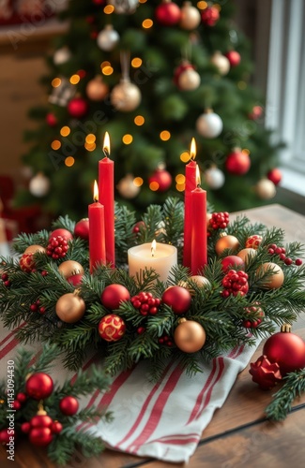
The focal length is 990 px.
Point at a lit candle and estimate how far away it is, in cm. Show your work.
Position in the image: (108, 199)
Edge pixels: (105, 133), (112, 267)
Size in the image = √((112 - 105)² + (267 - 133)²) = 134 px
Physical size ≈ 18.7 cm
Distance = focal length × physical size / size in the image = 990 × 18.7 / 134 = 138.2 cm
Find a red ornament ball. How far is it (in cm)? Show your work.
Position in the image: (177, 299)
Edge pixels: (165, 290), (189, 308)
Size in the image = √((189 - 165)² + (308 - 290)²) = 30 px
Physical size ≈ 3.8 cm
Distance = focal length × physical size / size in the image = 990 × 3.8 / 30 = 125.4 cm
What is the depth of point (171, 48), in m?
2.539
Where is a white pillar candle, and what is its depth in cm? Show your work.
Position in the image: (152, 259)
Edge pixels: (129, 259), (176, 258)
Size in the image = √((176 - 129)² + (259 - 258)²) = 47 px
Physical size ≈ 6.7 cm
Distance = focal length × physical size / size in the image = 990 × 6.7 / 47 = 141.1 cm
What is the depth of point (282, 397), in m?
1.238
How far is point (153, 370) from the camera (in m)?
1.279
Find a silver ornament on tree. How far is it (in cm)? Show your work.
Position in the image: (125, 89)
Edge pixels: (125, 52), (125, 111)
Size in the image = 111 - 52 = 59 px
Physical size ≈ 14.9 cm
Distance = focal length × physical size / size in the image = 990 × 14.9 / 59 = 250.0 cm
